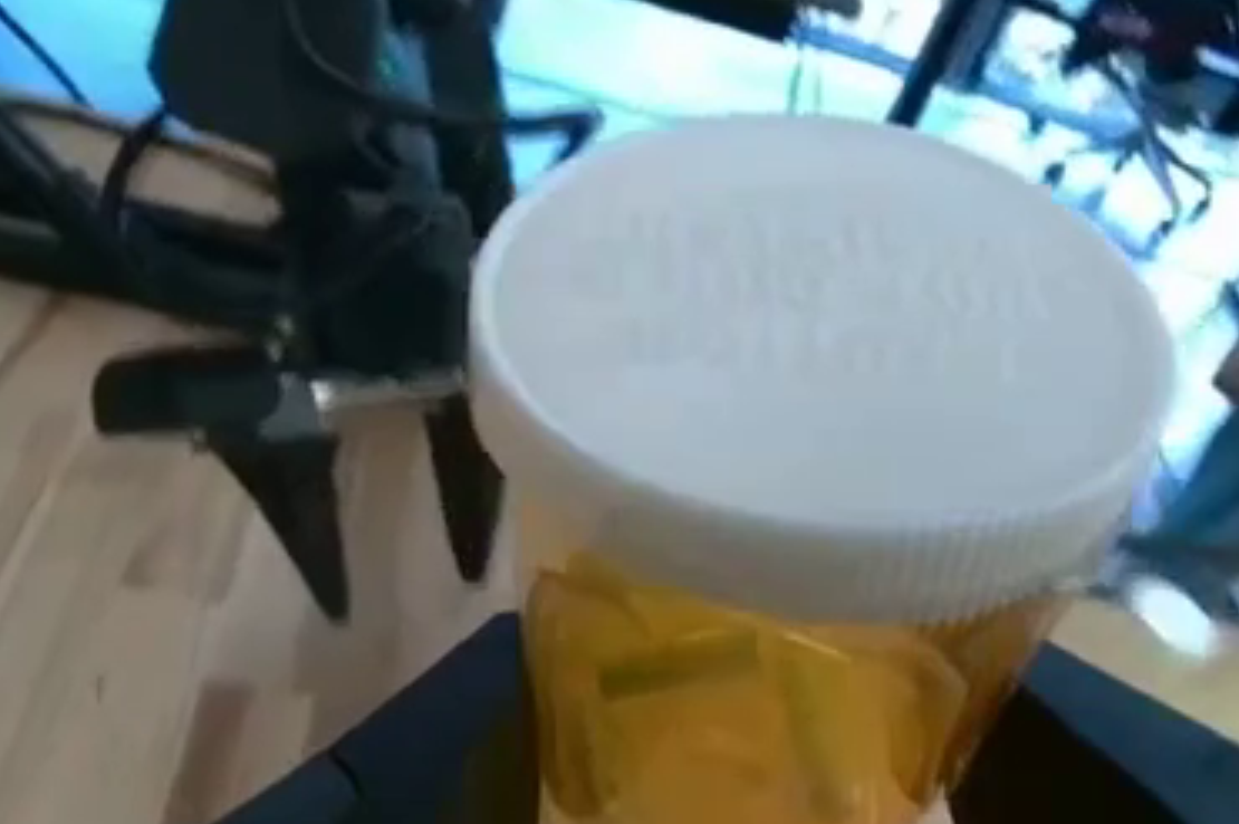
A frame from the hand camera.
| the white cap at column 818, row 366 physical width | 43 mm |
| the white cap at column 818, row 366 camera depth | 67 mm |
